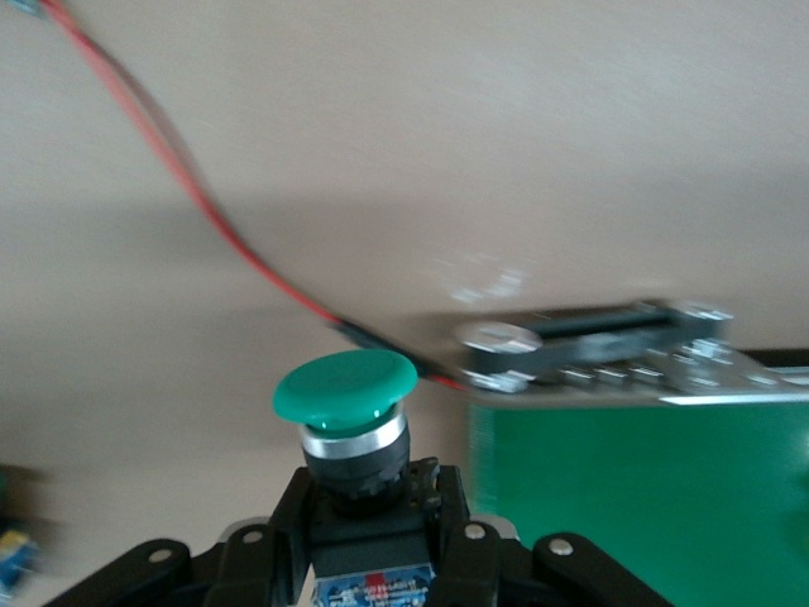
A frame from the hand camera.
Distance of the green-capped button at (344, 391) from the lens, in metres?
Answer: That's 0.123 m.
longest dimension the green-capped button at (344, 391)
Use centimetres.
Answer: I'd guess 3.7 cm.
